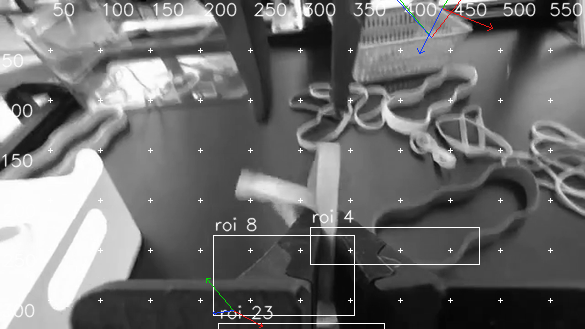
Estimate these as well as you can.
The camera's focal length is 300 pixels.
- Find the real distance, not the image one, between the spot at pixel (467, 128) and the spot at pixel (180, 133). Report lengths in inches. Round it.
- 12 inches
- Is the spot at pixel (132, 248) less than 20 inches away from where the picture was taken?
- yes
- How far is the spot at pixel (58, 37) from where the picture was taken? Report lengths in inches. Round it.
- 15 inches
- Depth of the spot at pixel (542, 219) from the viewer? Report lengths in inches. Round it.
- 9 inches
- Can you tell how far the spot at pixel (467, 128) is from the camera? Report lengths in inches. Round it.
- 12 inches
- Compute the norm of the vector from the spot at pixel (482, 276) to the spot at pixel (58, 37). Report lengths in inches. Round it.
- 20 inches
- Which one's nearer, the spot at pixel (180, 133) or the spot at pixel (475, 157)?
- the spot at pixel (475, 157)
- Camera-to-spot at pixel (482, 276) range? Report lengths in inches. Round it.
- 8 inches
